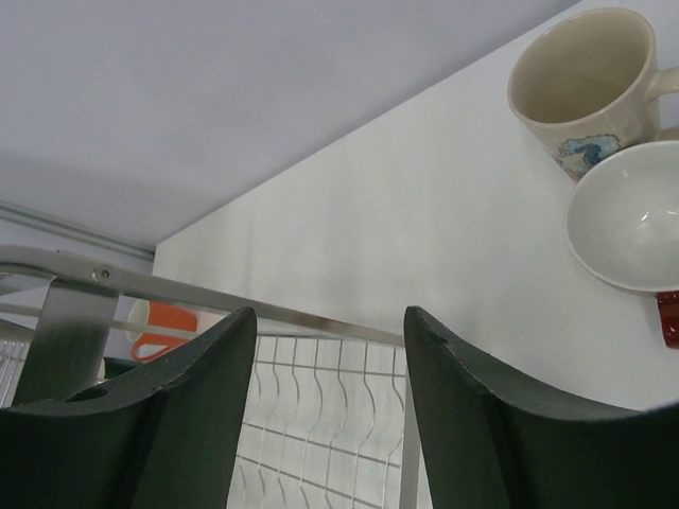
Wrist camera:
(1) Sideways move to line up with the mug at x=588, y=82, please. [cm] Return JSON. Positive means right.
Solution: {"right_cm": 21}
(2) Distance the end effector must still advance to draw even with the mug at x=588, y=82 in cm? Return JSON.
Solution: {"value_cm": 25}
